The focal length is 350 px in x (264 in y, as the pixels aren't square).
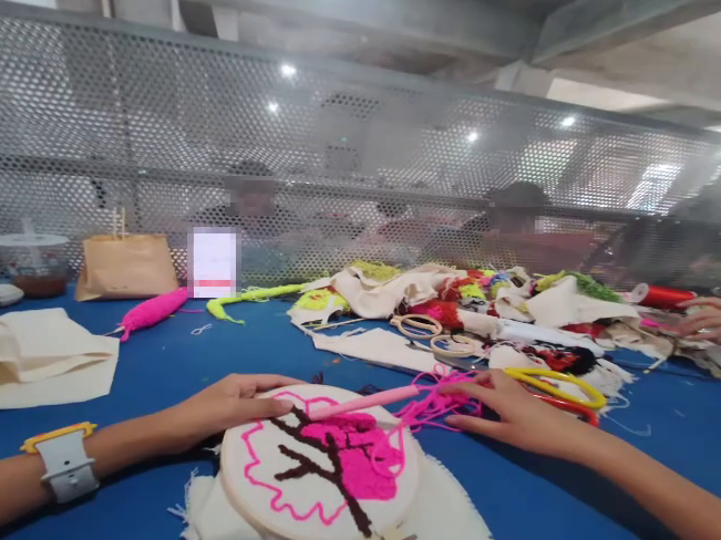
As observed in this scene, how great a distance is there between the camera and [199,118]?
11.277 ft

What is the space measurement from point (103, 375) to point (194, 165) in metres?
4.169

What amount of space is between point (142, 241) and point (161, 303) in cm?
16.8

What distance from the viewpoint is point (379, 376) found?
418mm

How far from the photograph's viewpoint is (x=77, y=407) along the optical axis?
0.298m

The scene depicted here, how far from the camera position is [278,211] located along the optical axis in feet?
3.876

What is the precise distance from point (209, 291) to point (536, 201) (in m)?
1.578

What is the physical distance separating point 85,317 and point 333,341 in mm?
394

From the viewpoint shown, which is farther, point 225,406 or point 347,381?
point 347,381

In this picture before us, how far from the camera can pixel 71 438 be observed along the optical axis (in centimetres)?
20.6

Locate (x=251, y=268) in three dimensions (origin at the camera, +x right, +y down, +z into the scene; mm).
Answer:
(-234, -4, 737)

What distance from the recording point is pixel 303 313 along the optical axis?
578 millimetres

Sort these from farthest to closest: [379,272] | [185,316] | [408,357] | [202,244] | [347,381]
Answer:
[379,272] → [202,244] → [185,316] → [408,357] → [347,381]

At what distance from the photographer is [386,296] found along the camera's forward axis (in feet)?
1.980

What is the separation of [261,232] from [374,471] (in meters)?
1.055

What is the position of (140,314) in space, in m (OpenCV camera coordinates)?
(-0.305, 0.081, 0.459)

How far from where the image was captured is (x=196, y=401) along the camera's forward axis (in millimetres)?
257

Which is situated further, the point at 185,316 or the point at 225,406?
the point at 185,316

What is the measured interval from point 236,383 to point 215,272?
384 mm

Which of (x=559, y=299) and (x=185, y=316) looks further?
(x=559, y=299)

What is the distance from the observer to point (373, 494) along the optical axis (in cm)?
23.0

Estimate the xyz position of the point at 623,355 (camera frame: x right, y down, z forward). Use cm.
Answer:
(43.8, 19.1, 60.5)

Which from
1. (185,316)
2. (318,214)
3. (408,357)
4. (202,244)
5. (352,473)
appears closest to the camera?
(352,473)
